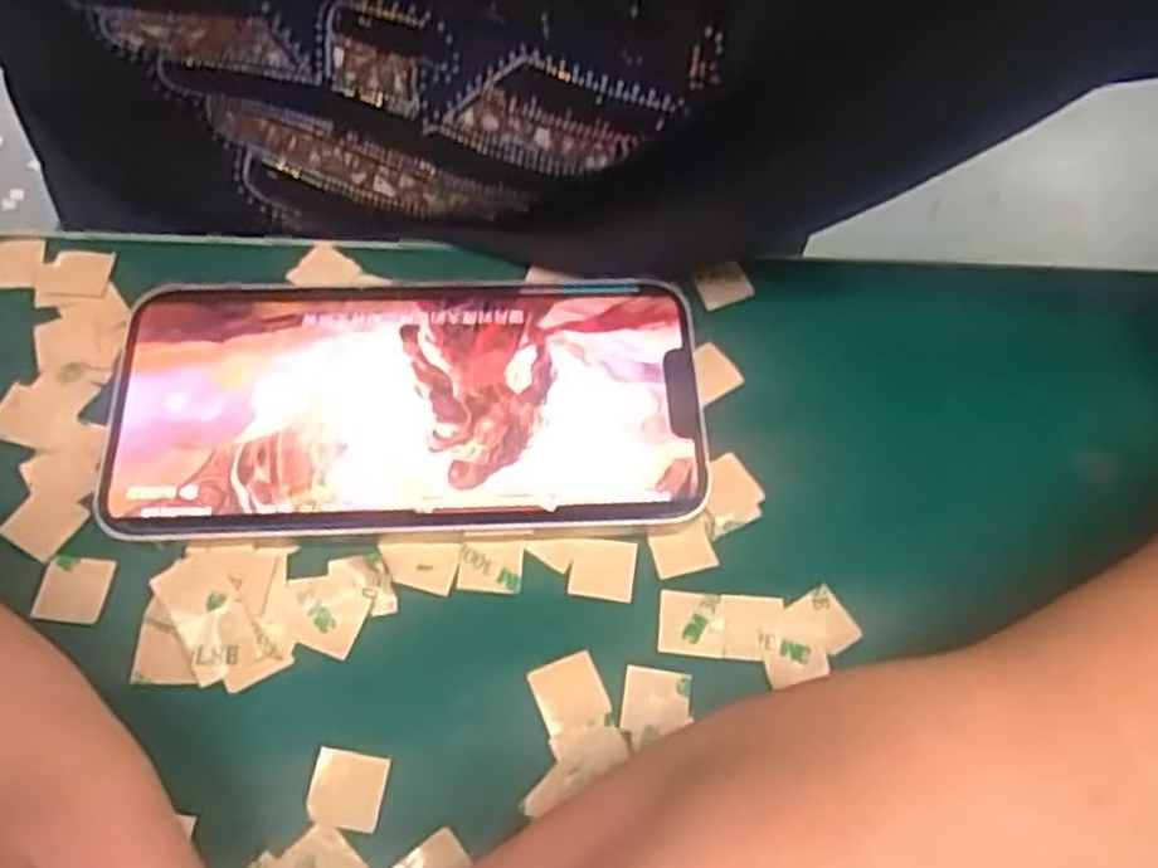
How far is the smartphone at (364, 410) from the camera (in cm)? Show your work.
Edges: (110, 421), (702, 406)
Actual span across the view ≈ 15.0 cm
Span in the image = sqrt((702 - 110)^2 + (421 - 406)^2) = 592 px
Focal length ≈ 970 px
Depth = focal length * actual span / span in the image = 970 * 15.0 / 592 = 24.6 cm
